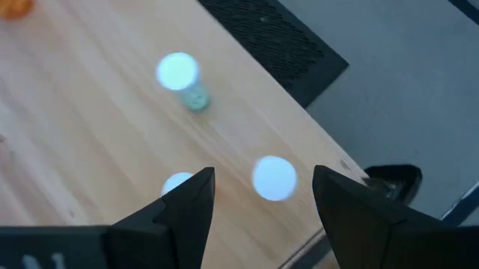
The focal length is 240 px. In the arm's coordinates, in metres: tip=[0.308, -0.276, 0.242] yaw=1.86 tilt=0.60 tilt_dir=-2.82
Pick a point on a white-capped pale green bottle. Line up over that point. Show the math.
White-capped pale green bottle: pixel (178, 77)
Where the gripper would land: (261, 182)
Offset right in the picture ≈ -0.052 m
Offset up in the picture ≈ 0.066 m
Picture right, in the arm's axes = (cos(yaw), sin(yaw)) = (cos(1.86), sin(1.86)) = (-0.285, 0.958)
Picture up, in the arm's axes = (-sin(yaw), cos(yaw)) = (-0.958, -0.285)
Move = offset right · picture right + offset up · picture up = -0.052 · (-0.285, 0.958) + 0.066 · (-0.958, -0.285) = (-0.048, -0.069) m
Target = tip + move = (0.308, -0.276) + (-0.048, -0.069) = (0.260, -0.345) m
Length of the move = √((-0.048)² + (-0.069)²) = 0.084 m
Lined up before the move (within 0.02 m)? 0.084 ≥ 0.02, so no
